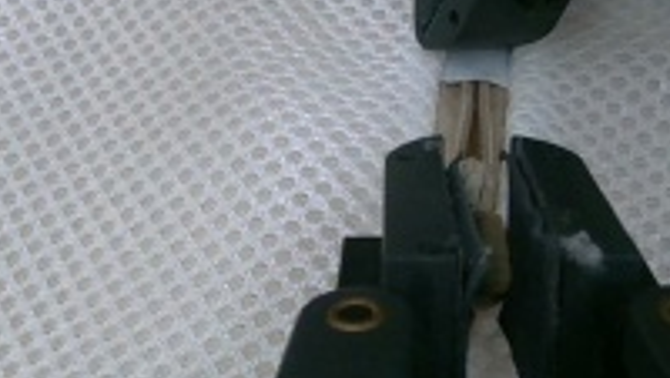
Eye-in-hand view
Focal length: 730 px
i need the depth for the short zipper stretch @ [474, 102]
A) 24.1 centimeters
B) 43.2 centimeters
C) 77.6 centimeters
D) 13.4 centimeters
D)
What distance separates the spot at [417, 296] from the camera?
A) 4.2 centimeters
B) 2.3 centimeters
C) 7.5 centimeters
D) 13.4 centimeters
C)
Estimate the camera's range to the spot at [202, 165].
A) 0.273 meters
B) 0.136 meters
B)
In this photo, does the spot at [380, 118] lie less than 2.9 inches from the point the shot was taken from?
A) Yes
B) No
B)
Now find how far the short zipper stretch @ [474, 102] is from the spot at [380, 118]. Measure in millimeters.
18 millimeters
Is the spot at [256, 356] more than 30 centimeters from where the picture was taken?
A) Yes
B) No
B)
